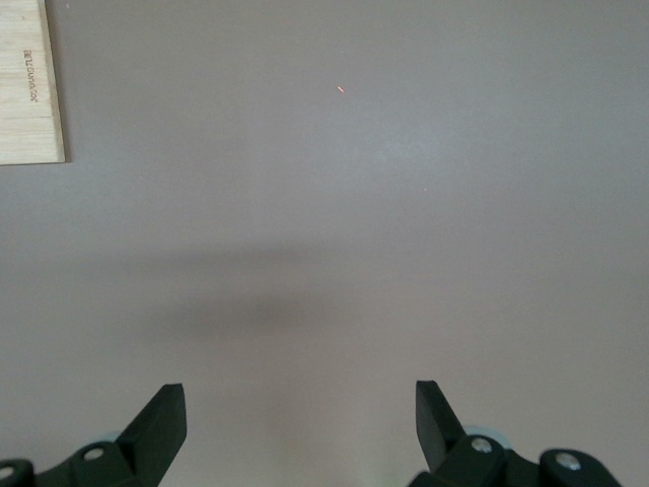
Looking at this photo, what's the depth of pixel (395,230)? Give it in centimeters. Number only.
59.8
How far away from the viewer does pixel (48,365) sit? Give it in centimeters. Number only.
63.2
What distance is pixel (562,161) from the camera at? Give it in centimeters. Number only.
58.2
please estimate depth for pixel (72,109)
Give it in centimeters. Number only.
57.3
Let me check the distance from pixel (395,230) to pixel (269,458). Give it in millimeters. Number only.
434
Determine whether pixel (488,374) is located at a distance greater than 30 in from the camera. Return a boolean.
false
